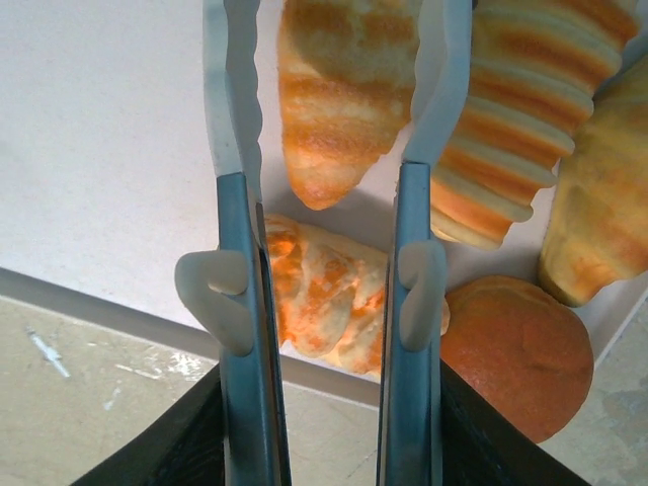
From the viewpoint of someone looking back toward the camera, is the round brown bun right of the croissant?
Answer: no
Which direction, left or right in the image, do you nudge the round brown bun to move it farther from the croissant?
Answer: right
